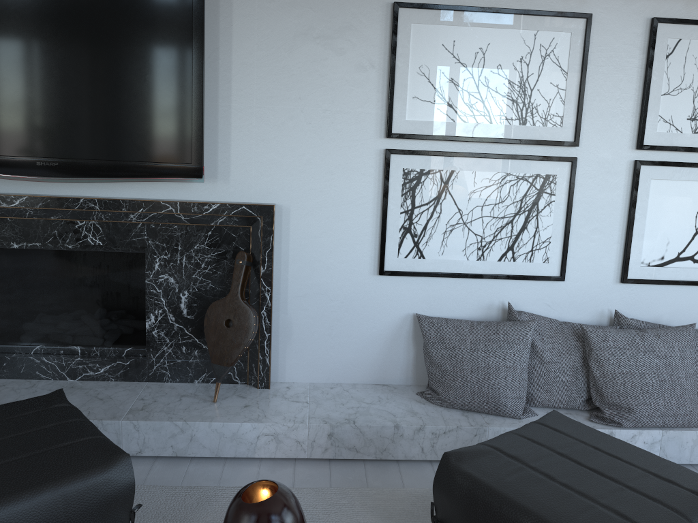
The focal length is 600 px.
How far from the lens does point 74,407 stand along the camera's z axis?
1.80 metres

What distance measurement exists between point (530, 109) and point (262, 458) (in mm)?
1717

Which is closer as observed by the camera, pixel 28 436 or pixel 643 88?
pixel 28 436

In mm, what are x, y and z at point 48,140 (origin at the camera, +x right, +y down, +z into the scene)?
(-1123, -362, 2259)

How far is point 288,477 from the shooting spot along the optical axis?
2.13 meters

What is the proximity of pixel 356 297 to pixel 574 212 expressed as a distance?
98cm

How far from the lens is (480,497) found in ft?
4.85

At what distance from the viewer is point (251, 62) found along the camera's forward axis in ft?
7.77

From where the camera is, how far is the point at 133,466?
2.16 meters

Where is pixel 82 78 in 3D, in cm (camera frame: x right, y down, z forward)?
(-98, -59, 223)

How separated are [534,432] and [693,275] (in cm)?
132

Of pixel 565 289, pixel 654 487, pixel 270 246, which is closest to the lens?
pixel 654 487

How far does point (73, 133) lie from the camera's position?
226 centimetres

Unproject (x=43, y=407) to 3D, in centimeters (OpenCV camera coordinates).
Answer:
(-89, 50, 176)

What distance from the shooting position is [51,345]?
2.52 meters

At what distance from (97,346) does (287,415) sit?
885mm

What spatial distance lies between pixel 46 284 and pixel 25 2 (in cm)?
109

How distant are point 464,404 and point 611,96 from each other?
1377 mm

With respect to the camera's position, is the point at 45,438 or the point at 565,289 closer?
the point at 45,438

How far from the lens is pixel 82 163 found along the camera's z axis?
7.45ft

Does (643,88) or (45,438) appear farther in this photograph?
(643,88)

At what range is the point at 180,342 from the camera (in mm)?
2495

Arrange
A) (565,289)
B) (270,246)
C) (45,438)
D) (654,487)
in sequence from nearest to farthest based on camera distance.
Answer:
(654,487), (45,438), (270,246), (565,289)
